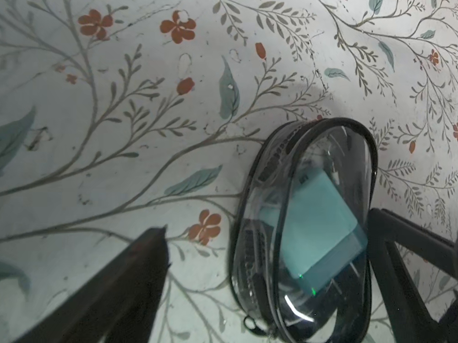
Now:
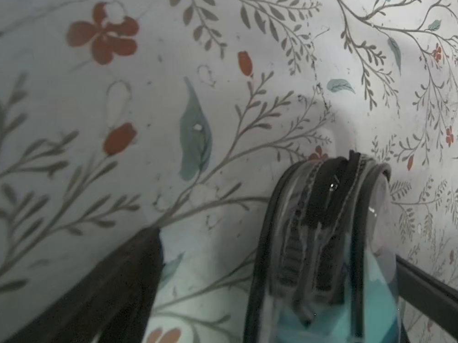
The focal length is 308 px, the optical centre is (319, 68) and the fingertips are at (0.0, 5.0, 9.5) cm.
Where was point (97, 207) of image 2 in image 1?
[173, 123]
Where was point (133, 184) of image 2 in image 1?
[193, 114]
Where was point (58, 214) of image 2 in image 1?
[153, 121]
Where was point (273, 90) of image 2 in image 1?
[281, 70]
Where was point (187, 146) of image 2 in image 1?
[224, 97]
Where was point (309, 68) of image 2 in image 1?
[308, 58]
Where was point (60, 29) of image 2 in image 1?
[157, 23]
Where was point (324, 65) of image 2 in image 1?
[321, 57]
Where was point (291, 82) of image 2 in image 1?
[294, 66]
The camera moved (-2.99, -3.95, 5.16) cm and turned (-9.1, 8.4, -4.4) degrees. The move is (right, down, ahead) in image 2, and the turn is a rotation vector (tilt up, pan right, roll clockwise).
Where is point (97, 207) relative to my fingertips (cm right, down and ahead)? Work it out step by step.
In image 1: (173, 123)
Lens distortion: small
With the camera's turn undone = (173, 123) rotated by (9.1, -8.4, 4.4) degrees = (113, 62)
Parallax in y = 62 - 207 = -145 px
Pixels from centre = 62 - 68 = -6 px
Depth = (focal length * move down - pixels from centre * move ahead) / parallax = (308 * (-3.95) - (-6) * 5.16) / (-145) = (-1216.6 - (-30.96)) / (-145) = -1185.64 / (-145) = 8.2 cm
Right of the camera ~ -5.9 cm
Down from the camera ~ 3.5 cm
Offset = (right, down, depth) - fingertips = (-5.9, 3.5, 8.2) - (0.0, 5.0, 9.5) = (-5.9, -1.5, -1.3) cm
Between the fingers? no
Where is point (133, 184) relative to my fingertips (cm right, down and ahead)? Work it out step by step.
In image 1: (193, 114)
Lens distortion: small
With the camera's turn undone = (193, 114) rotated by (9.1, -8.4, 4.4) degrees = (136, 54)
Parallax in y = 54 - 184 = -130 px
Pixels from centre = 54 - 68 = -14 px
Depth = (focal length * move down - pixels from centre * move ahead) / parallax = (308 * (-3.95) - (-14) * 5.16) / (-130) = (-1216.6 - (-72.24)) / (-130) = -1144.36 / (-130) = 8.8 cm
Right of the camera ~ -5.3 cm
Down from the camera ~ 3.1 cm
Offset = (right, down, depth) - fingertips = (-5.3, 3.1, 8.8) - (0.0, 5.0, 9.5) = (-5.3, -1.9, -0.7) cm
Between the fingers? no
